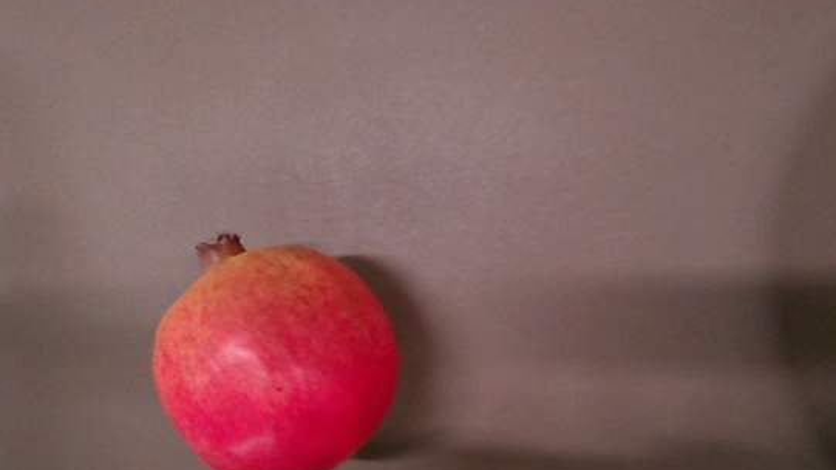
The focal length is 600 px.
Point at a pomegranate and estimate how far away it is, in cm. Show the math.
Pixel: (275, 359)
Opposite edges: (167, 312), (384, 417)
Apparent size = √((384 - 167)² + (417 - 312)²) = 241 px
Real size ≈ 7.6 cm
Distance = focal length · real size / apparent size = 600 · 7.6 / 241 = 18.9 cm
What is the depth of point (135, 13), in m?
0.26
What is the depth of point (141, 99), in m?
0.26
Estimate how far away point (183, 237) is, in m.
0.26
